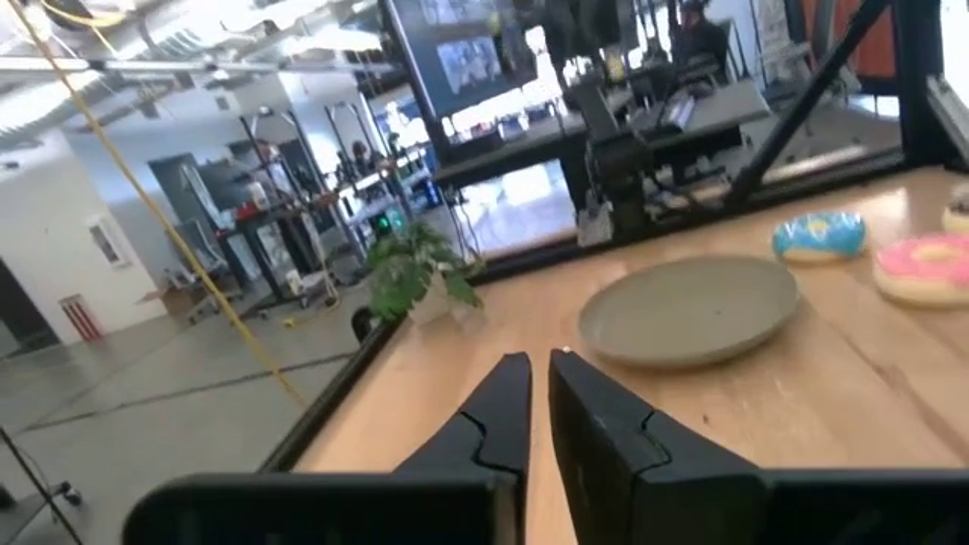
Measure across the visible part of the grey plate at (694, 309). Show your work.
Actual span ≈ 18.8 cm
Edges: (582, 334), (797, 291)
Span in pixels = √((797 − 582)² + (334 − 291)²) = 219 px
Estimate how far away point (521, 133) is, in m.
1.20
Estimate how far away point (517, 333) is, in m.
0.56
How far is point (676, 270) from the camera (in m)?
0.53
